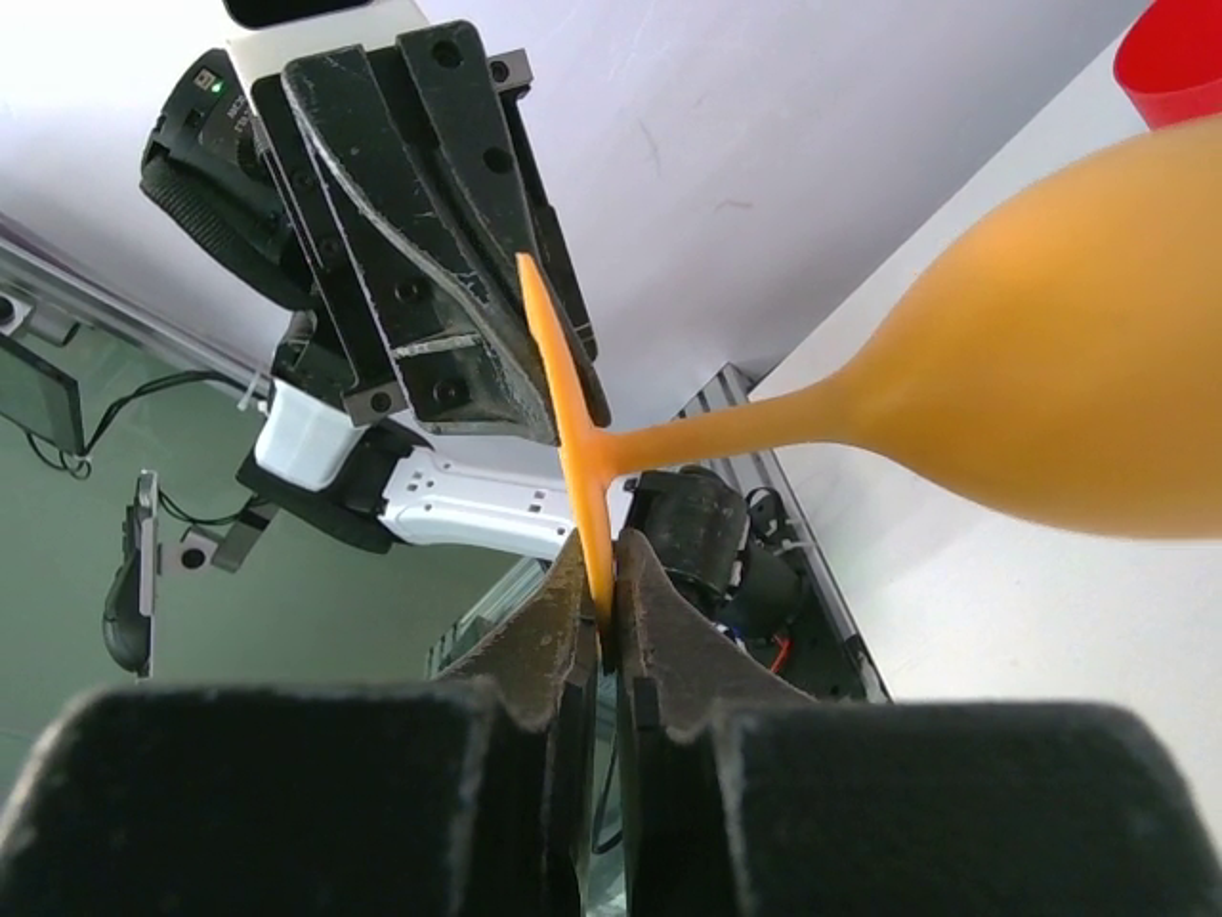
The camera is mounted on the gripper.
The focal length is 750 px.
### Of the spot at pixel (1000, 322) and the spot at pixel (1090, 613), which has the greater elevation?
the spot at pixel (1000, 322)

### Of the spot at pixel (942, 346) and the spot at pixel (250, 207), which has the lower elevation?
the spot at pixel (942, 346)

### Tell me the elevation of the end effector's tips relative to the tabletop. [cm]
31.8cm

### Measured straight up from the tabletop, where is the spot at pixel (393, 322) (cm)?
36.4cm

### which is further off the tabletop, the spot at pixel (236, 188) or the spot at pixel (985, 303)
the spot at pixel (236, 188)

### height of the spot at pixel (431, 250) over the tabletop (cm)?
36.9cm

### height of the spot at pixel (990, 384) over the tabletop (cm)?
29.3cm

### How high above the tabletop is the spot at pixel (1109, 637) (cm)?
0.0cm

